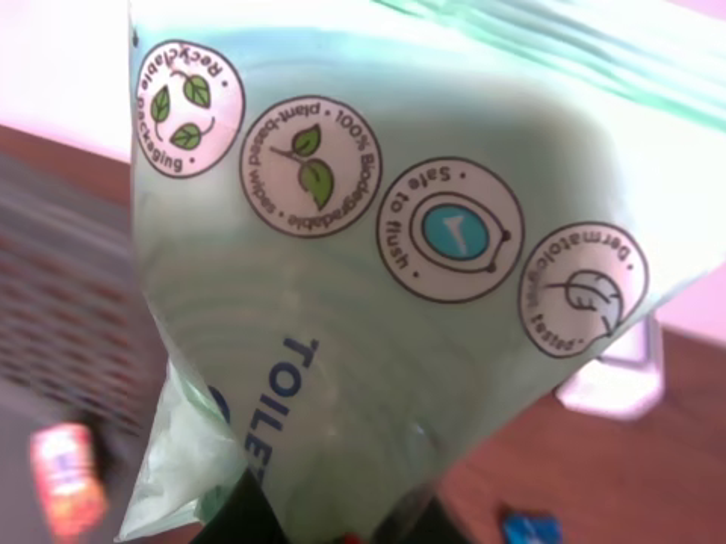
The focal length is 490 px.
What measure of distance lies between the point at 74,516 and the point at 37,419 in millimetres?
102

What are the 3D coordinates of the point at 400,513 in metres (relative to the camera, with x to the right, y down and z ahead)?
(0.005, 0.030, 0.062)

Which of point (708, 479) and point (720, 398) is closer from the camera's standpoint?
point (708, 479)

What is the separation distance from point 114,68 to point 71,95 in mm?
80

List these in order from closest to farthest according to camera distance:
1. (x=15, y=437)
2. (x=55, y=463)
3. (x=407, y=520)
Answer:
(x=407, y=520) < (x=55, y=463) < (x=15, y=437)

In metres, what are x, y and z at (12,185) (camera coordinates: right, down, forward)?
(-0.164, -0.041, 0.216)

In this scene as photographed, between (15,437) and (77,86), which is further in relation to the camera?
(77,86)

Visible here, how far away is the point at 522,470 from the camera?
495 mm

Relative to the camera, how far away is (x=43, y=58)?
0.510 metres

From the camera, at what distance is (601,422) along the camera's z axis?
1.811 feet

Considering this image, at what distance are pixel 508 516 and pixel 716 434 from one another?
0.291m

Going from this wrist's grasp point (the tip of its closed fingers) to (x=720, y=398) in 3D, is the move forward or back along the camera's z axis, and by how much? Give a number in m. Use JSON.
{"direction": "forward", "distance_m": 0.521}

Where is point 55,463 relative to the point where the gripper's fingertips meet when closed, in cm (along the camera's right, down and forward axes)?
(-20.7, 10.0, 22.9)

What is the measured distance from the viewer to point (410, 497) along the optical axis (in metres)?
0.065

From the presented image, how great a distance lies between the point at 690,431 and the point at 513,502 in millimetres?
250

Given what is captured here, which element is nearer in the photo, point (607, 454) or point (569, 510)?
point (569, 510)

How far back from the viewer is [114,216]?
217 millimetres

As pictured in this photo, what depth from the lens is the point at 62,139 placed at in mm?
598

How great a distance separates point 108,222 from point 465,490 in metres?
0.401

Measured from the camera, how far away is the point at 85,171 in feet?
1.924

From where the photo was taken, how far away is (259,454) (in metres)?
0.067

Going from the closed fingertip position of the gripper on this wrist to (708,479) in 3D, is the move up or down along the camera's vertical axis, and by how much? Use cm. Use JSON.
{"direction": "down", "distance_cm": 18.6}

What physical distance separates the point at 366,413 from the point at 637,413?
603 mm

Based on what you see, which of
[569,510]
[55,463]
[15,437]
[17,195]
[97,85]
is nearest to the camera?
[17,195]

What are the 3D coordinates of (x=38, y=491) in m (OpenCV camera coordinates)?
(-0.245, 0.166, 0.348)

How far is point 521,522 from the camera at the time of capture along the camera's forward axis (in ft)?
1.508

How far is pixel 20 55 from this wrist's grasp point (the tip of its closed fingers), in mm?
622
